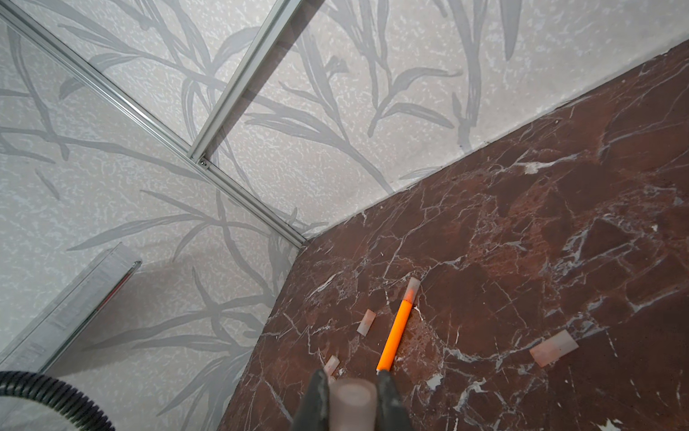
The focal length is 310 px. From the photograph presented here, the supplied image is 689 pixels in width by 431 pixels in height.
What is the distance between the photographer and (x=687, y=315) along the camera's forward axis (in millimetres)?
225

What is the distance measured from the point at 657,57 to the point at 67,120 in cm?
109.1

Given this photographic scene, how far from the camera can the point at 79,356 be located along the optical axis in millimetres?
619

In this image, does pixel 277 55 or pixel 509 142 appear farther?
pixel 277 55

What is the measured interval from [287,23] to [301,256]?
573 mm

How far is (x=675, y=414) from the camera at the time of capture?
20.3cm

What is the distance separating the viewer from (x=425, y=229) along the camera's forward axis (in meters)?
0.53

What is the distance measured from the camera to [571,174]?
1.208 feet

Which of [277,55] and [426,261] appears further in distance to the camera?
[277,55]

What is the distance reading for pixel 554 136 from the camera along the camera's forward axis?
0.42 m

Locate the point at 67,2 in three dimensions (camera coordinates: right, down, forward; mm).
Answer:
(-587, -424, 645)

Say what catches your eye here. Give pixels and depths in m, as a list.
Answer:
- pale held cap (352, 419): 0.072 m

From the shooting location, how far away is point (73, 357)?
0.61 metres

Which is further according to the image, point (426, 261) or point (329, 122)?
point (329, 122)

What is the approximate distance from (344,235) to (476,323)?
44.2 cm

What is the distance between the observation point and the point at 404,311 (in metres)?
0.43

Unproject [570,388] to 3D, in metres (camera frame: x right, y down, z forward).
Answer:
(0.186, 0.133, 0.253)

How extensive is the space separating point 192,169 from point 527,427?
0.89m
